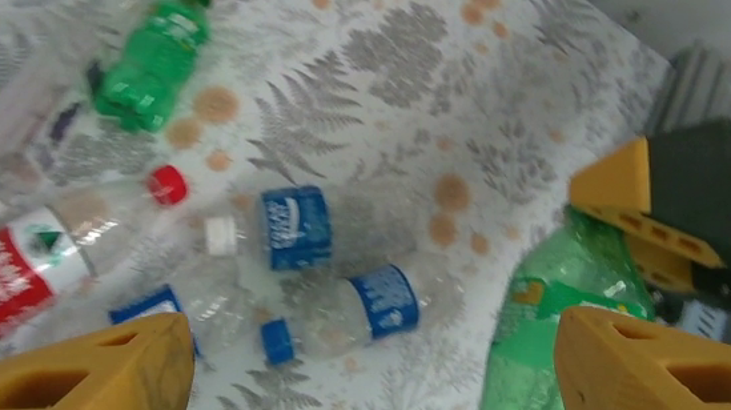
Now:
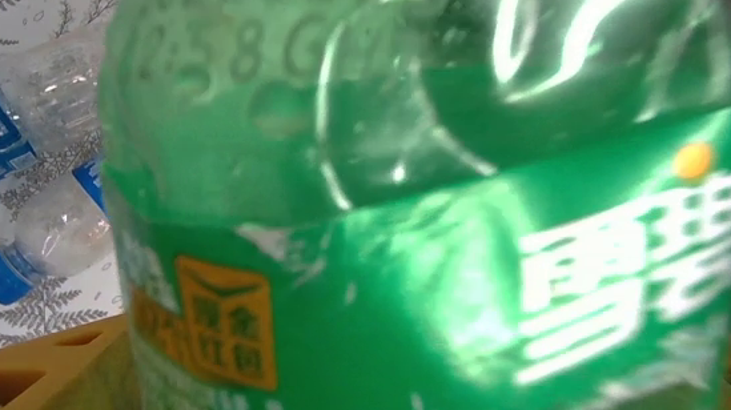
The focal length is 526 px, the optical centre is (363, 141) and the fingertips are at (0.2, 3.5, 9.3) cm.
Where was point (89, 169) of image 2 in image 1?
[365, 283]
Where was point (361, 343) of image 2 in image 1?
out of view
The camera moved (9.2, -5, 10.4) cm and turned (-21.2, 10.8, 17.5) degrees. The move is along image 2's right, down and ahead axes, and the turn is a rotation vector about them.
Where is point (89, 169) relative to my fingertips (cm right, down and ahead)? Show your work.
Match in image 1: (365, 283)
Lens distortion: small
Corrected for the turn = (365, 283) rotated by (21.2, -10.8, -17.5) degrees = (279, 96)
Parallax in x = 279 − 89 = 190 px
Pixels from centre = 279 − 363 = -84 px
Depth = (focal length × move right − pixels from centre × move ahead) / parallax = (526 × 9.2 − (-84) × 10.4) / 190 = (4839.2 − (-873.6)) / 190 = 5712.8 / 190 = 30.1 cm
Right of the camera = (x − centre x) × depth / focal length = (89 − 363) × 30.1 / 526 = -15.7 cm
Down from the camera = (y − centre y) × depth / focal length = (169 − 141) × 30.1 / 526 = 1.6 cm
From the fingertips = (right, down, depth) − fingertips = (-15.7, 1.6, 30.1) − (0.2, 3.5, 9.3) = (-15.9, -1.9, 20.8) cm
Is that point where the fingertips would close? no
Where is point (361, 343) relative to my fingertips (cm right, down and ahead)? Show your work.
Match in image 1: out of view, so can't triangulate
Depth by eye ≈ 5.0 cm
Right of the camera = (x − centre x) × depth / focal length = (361 − 363) × 5.0 / 526 = 0.0 cm
Down from the camera = (y − centre y) × depth / focal length = (343 − 141) × 5.0 / 526 = 1.9 cm
From the fingertips = (right, down, depth) − fingertips = (0.0, 1.9, 5.0) − (0.2, 3.5, 9.3) = (-0.2, -1.6, -4.3) cm
Is that point where the fingertips would close? no
